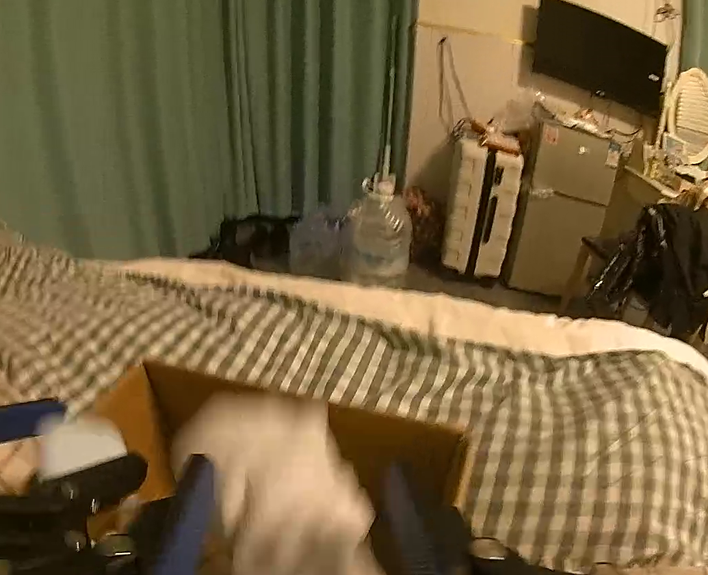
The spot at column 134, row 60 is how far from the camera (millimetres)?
Roughly 1177 mm from the viewpoint.

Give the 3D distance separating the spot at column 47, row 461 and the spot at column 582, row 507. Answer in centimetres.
They're about 30.0 cm apart.

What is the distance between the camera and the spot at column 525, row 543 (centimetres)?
About 21.7 cm.

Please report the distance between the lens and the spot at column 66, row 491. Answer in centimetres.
Around 10.5 cm.

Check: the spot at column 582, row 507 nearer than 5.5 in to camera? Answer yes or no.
no

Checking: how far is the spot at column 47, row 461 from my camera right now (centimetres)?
Somewhere near 12.3 cm.

